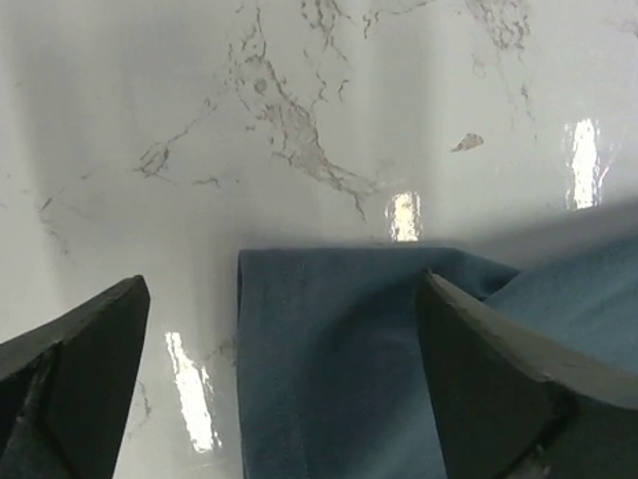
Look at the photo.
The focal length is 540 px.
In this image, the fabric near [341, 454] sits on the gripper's right.
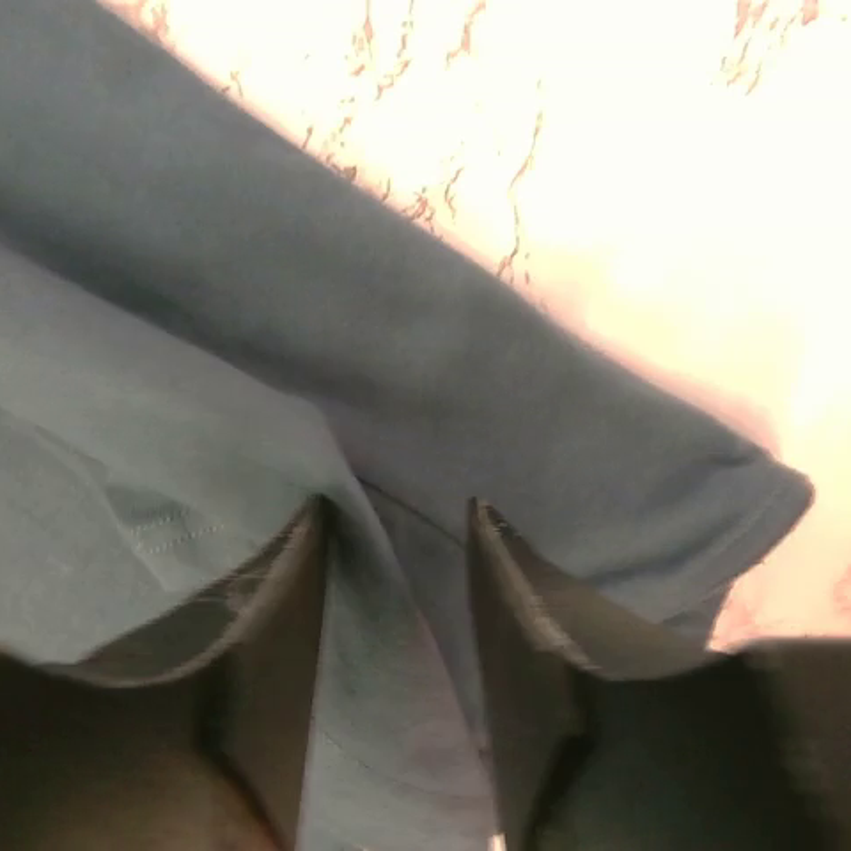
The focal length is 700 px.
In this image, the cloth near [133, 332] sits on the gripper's left.
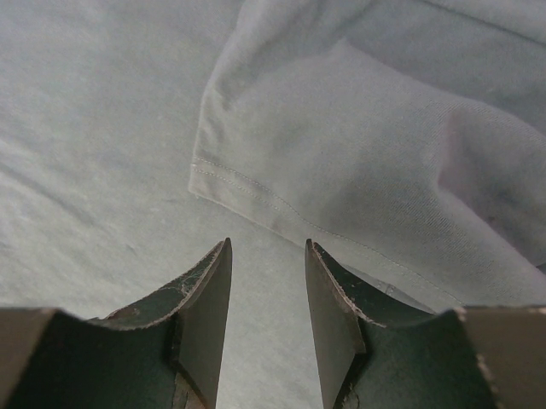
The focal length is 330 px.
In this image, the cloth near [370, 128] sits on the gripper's right.
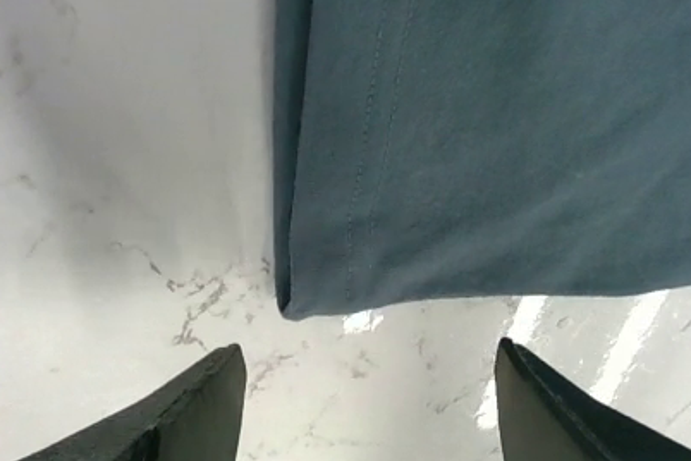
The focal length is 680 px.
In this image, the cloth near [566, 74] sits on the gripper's right.
